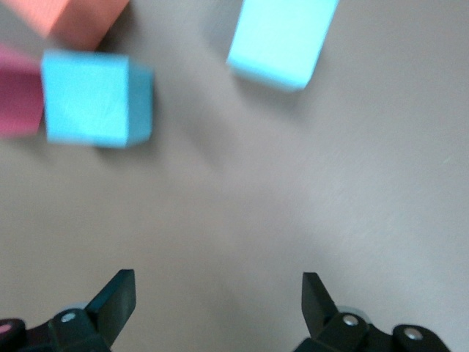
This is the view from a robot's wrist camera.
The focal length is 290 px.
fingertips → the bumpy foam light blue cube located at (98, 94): 15.6 centimetres
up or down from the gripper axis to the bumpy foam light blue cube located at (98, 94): up
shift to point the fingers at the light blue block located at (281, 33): 4.0 centimetres to the right, 15.7 centimetres up
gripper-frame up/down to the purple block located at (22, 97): 12.4 centimetres up
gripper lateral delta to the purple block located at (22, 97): 16.8 centimetres to the left
